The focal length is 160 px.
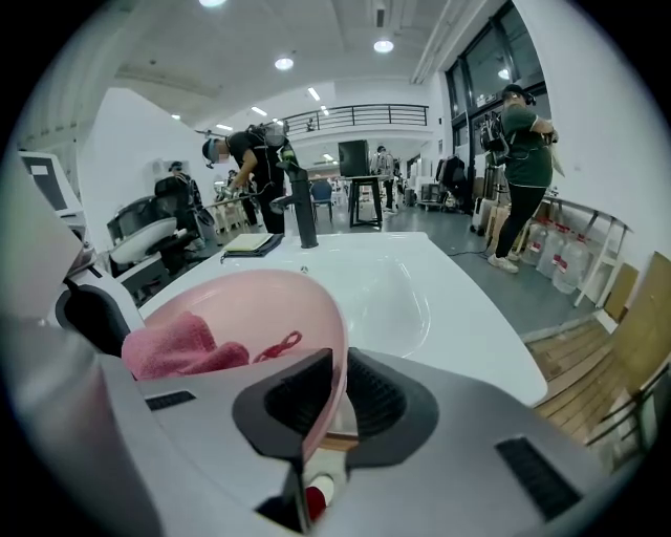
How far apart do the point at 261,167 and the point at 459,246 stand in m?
2.265

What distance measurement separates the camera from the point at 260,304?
0.178 meters

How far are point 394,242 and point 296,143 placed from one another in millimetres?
5990

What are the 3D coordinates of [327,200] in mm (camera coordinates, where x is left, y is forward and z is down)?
(241, 2949, -1364)

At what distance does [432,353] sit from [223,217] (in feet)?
13.906

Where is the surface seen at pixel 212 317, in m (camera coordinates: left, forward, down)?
(0.166, 0.169, 0.061)

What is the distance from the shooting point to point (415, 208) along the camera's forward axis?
4.020 m

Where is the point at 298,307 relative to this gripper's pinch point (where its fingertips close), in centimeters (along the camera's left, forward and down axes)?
(3.7, 5.5, -1.4)

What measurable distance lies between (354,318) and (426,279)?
5.30 inches

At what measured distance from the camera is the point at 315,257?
34.5cm

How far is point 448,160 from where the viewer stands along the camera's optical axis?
3.006 meters

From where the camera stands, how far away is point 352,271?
28.6 centimetres

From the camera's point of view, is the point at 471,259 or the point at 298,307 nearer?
the point at 298,307

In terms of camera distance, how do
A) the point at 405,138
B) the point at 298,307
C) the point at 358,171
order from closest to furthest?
the point at 298,307
the point at 358,171
the point at 405,138

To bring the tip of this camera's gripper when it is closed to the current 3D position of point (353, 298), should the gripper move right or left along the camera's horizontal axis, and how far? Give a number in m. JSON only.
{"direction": "right", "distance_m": 0.027}

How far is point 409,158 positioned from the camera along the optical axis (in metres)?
4.524

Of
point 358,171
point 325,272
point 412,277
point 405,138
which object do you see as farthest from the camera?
point 405,138

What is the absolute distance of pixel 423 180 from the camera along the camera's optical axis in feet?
14.816

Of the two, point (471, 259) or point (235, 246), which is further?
point (471, 259)

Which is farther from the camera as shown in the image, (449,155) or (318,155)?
(318,155)

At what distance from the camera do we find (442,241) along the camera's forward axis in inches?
71.49

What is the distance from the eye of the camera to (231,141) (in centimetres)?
96.9

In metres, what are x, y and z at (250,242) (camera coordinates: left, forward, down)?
(0.253, 0.408, -0.078)

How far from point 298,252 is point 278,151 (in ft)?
4.515

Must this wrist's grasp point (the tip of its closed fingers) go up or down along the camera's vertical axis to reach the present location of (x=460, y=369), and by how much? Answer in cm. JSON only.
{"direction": "down", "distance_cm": 3.8}

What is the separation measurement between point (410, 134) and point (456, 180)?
99.09 inches

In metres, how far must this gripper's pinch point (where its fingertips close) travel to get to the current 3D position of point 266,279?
0.124
